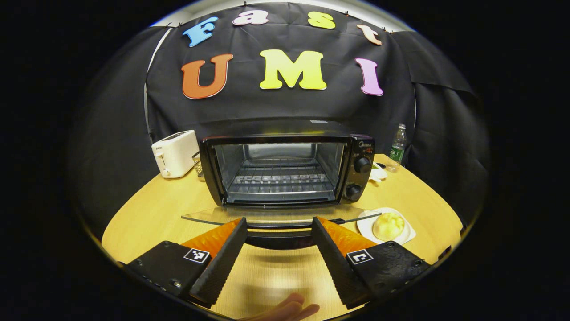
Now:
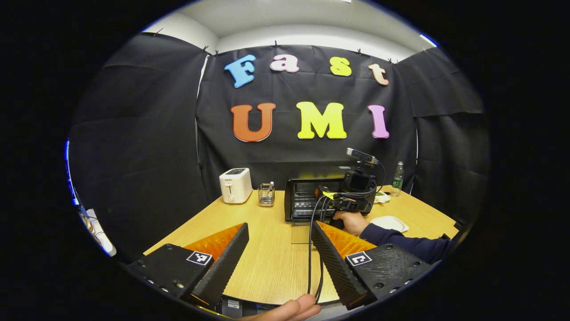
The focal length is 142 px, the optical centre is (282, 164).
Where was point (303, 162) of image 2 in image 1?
[266, 119]
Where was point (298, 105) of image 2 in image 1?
[262, 53]
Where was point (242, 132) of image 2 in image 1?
[191, 89]
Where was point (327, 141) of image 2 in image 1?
[300, 92]
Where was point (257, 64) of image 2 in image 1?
[219, 23]
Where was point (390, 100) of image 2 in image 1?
[383, 60]
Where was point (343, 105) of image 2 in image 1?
[323, 54]
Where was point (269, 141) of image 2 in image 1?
[224, 95]
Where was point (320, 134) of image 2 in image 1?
[291, 84]
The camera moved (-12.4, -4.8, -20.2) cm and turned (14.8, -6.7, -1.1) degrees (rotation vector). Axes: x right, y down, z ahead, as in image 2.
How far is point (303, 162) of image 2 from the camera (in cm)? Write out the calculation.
In image 1: (266, 119)
Lens distortion: too large to triangulate
Estimated depth ≈ 86.0 cm
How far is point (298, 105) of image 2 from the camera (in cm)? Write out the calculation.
In image 1: (262, 53)
Lens distortion: too large to triangulate
Estimated depth ≈ 82.5 cm
